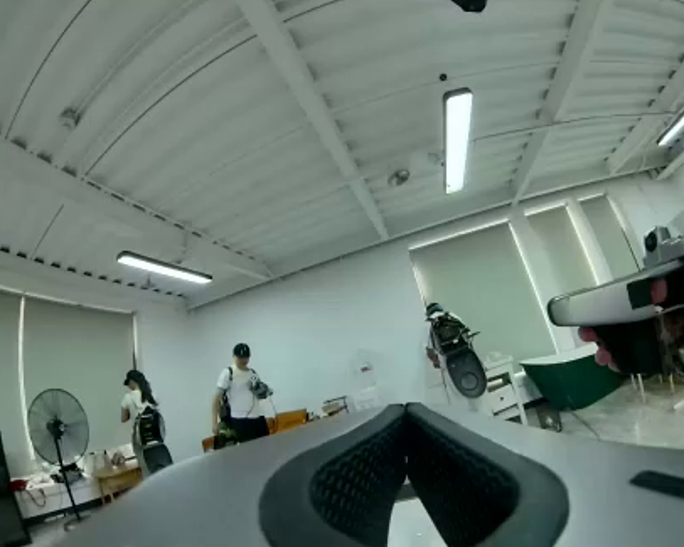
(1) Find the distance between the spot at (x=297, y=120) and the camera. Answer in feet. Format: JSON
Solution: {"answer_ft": 5.5}
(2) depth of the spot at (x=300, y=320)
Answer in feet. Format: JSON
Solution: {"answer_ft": 12.4}
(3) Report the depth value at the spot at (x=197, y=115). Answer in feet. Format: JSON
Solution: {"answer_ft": 4.8}
